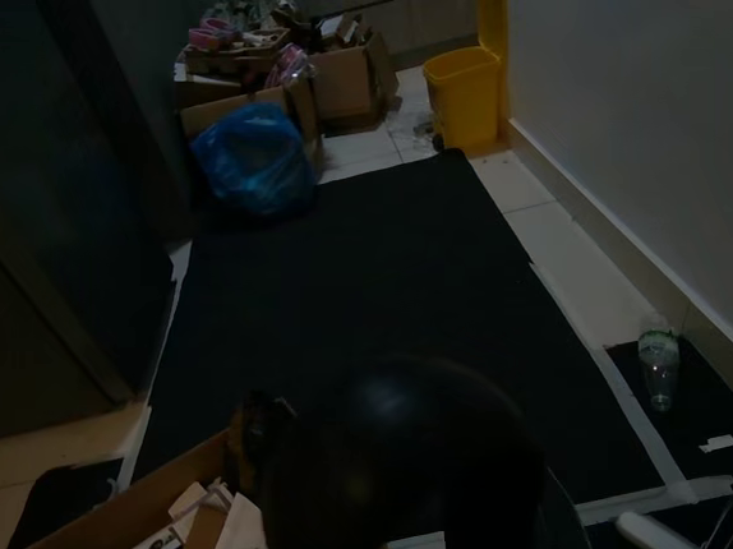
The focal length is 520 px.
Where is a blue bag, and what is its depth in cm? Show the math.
Position in the image: (270, 172)
Opposite edges: (212, 188), (302, 143)
Apparent size = sqrt((302 - 212)^2 + (188 - 143)^2) = 101 px
Real size ≈ 30.3 cm
Distance from the camera = focal length * real size / apparent size = 520 * 30.3 / 101 = 156.0 cm
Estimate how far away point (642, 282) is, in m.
1.027
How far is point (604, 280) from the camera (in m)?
1.112
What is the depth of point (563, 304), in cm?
107.8
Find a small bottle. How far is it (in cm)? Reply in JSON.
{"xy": [659, 351], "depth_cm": 89.5}
